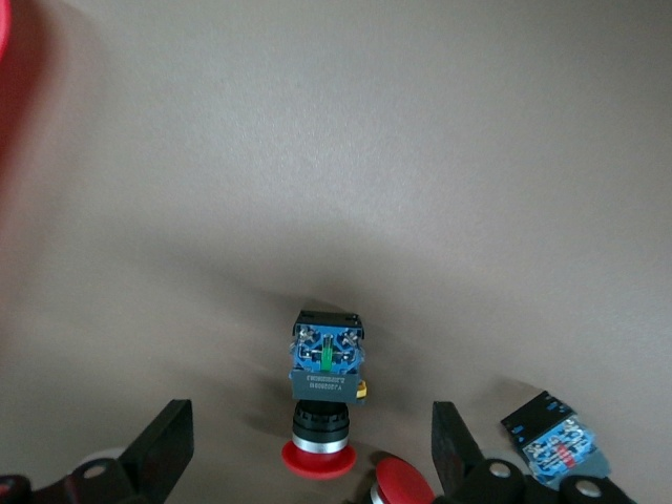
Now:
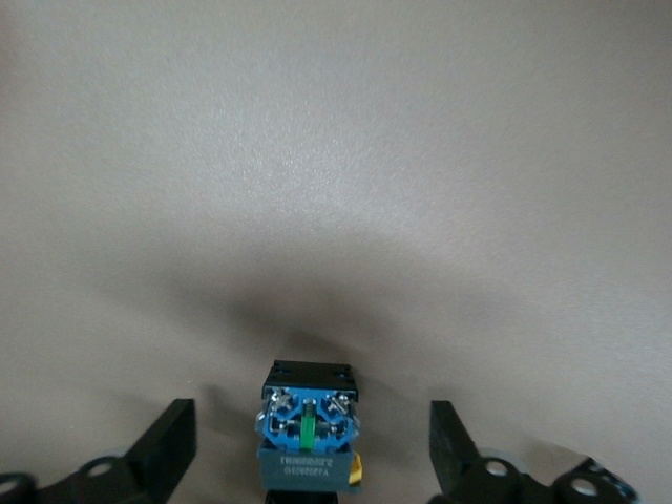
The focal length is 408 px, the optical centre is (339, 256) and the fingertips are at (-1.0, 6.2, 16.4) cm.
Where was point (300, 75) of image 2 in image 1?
[322, 91]
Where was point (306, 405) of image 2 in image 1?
[325, 338]
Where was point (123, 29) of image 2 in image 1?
[188, 58]
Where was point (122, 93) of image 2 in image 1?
[187, 106]
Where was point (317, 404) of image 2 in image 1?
[334, 338]
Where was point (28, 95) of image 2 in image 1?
[119, 108]
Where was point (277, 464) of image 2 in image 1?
[304, 380]
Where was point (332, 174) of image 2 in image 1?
[346, 168]
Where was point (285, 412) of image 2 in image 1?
[310, 343]
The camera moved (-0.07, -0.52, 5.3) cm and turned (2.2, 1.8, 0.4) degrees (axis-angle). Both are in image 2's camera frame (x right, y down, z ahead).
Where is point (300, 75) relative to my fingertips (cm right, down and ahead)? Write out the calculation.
In image 1: (322, 91)
Lens distortion: small
With the camera's turn undone = (322, 91) rotated by (-2.2, -1.8, -0.4) degrees = (308, 109)
Shift in y = 109 - 75 = 34 px
Pixels from centre = 109 - 256 = -147 px
Depth = (focal length · move down - pixels from centre · move ahead) / shift = (408 · (-0.52) - (-147) · 5.3) / 34 = (-212.16 - (-779.1)) / 34 = 566.94 / 34 = 16.7 cm
Right of the camera = (x - centre x) · depth / focal length = (300 - 339) · 16.7 / 408 = -1.6 cm
Down from the camera = (y - centre y) · depth / focal length = (75 - 256) · 16.7 / 408 = -7.4 cm
From the fingertips = (right, down, depth) - fingertips = (-1.6, -7.4, 16.7) - (-1.0, 6.2, 16.4) = (-0.6, -13.6, 0.3) cm
If I closed now, would that point be between the fingertips? no
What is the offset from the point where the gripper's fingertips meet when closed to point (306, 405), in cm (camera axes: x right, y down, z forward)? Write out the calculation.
In image 1: (325, 338)
Lens distortion: small
With the camera's turn undone = (325, 338) rotated by (-2.2, -1.8, -0.4) degrees = (313, 355)
Shift in y = 355 - 405 = -50 px
Pixels from centre = 355 - 256 = 99 px
Depth = (focal length · move down - pixels from centre · move ahead) / shift = (408 · (-0.52) - 99 · 5.3) / (-50) = (-212.16 - 524.7) / (-50) = -736.86 / (-50) = 14.7 cm
Right of the camera = (x - centre x) · depth / focal length = (306 - 339) · 14.7 / 408 = -1.2 cm
Down from the camera = (y - centre y) · depth / focal length = (405 - 256) · 14.7 / 408 = 5.4 cm
From the fingertips = (right, down, depth) - fingertips = (-1.2, 5.4, 14.7) - (-1.0, 6.2, 16.4) = (-0.2, -0.8, -1.7) cm
If I closed now, would that point be between the fingertips? yes
